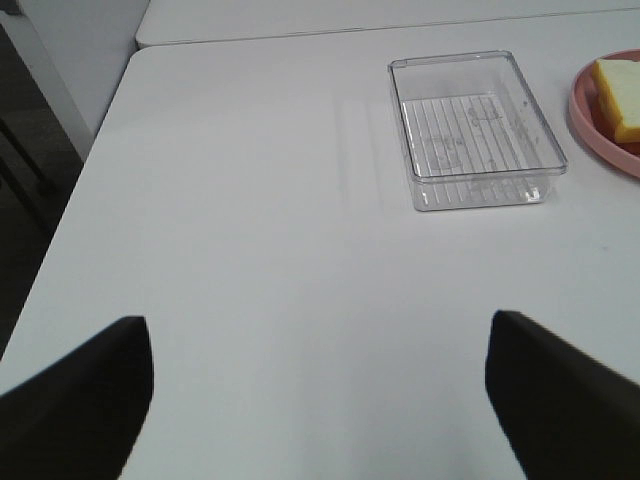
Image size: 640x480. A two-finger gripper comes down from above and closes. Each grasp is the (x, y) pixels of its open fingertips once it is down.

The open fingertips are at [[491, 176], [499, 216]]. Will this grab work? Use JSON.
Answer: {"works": true}

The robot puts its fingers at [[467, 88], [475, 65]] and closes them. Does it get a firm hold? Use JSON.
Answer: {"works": true}

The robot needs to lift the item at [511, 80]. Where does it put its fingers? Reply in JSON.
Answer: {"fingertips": [[500, 132], [554, 130]]}

